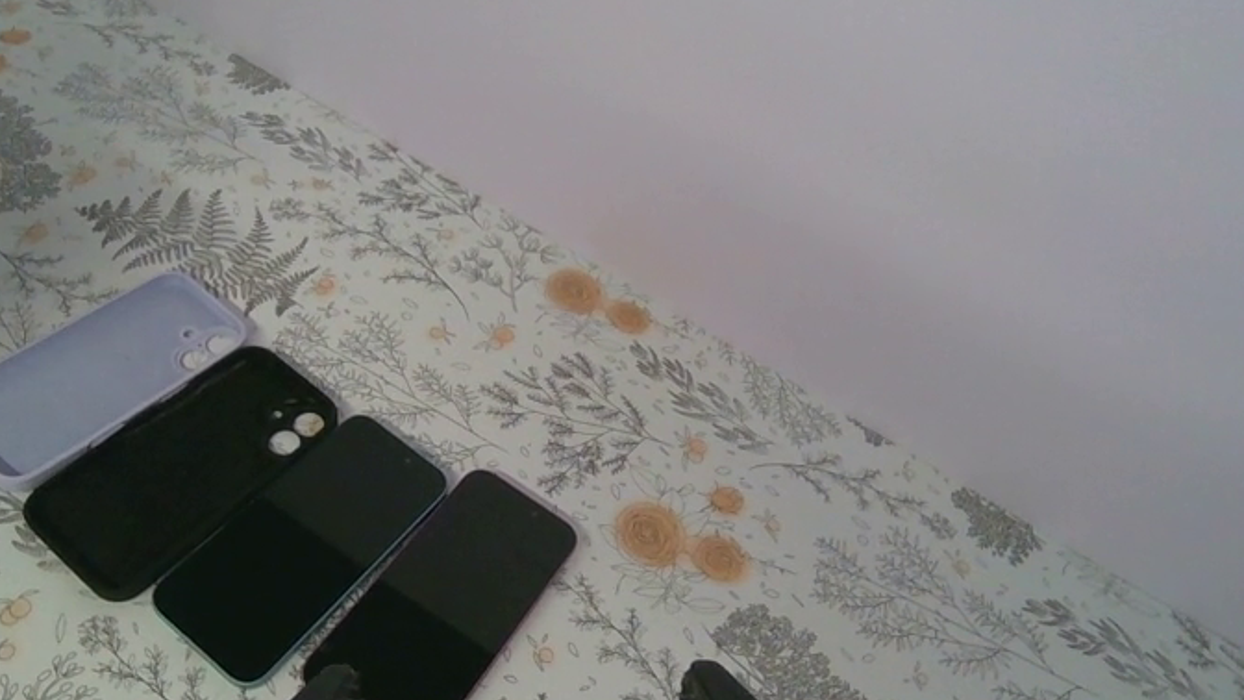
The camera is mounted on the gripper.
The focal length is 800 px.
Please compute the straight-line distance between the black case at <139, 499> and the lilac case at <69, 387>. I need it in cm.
8.4 cm.

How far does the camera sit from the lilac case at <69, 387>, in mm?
429 mm.

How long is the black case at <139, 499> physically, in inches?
6.0 in.

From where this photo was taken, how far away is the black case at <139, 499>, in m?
0.399 m.

